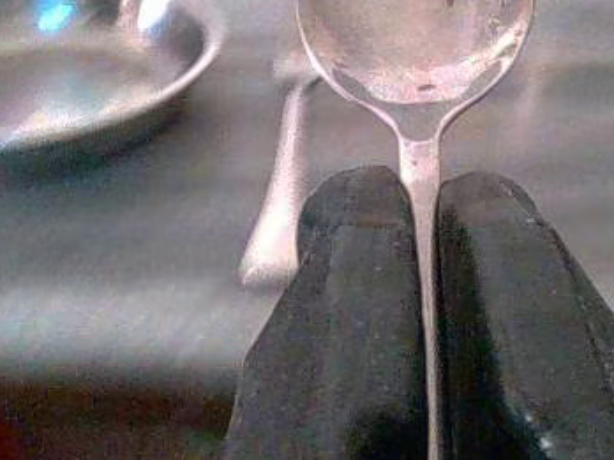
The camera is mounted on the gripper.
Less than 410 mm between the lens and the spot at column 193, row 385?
Yes
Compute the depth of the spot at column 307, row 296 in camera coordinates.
Approximately 70 mm
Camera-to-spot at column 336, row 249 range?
Approximately 76 mm
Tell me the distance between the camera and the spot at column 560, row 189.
Approximately 261 mm
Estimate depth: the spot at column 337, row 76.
Approximately 119 mm
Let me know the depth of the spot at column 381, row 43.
Approximately 117 mm
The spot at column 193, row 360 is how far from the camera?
Approximately 212 mm
